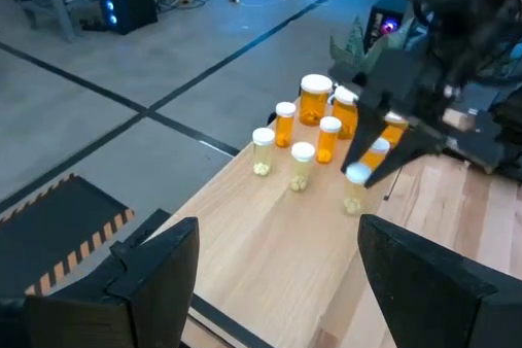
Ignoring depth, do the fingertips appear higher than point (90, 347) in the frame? Yes.
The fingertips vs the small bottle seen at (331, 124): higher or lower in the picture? Lower.
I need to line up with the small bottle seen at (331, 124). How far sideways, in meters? 0.093m right.
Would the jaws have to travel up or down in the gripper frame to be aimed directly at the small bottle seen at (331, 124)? Down.
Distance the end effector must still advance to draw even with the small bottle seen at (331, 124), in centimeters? Around 32.2cm.
